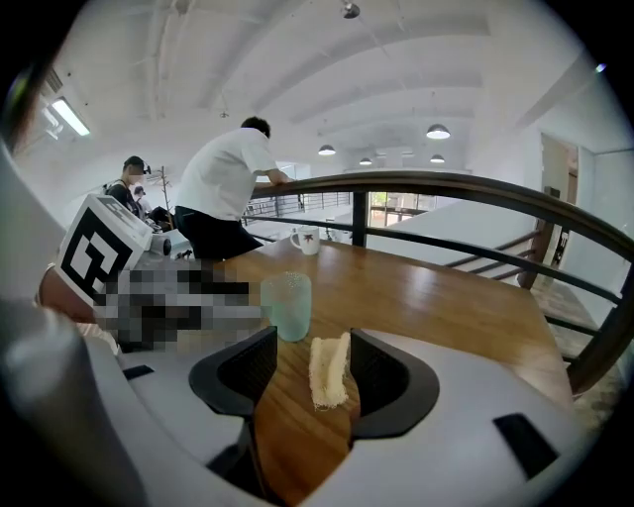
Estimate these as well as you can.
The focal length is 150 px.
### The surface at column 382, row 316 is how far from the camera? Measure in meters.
About 0.256 m.

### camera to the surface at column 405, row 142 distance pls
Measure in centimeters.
355.0 cm, roughly.

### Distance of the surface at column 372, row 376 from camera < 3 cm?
No.

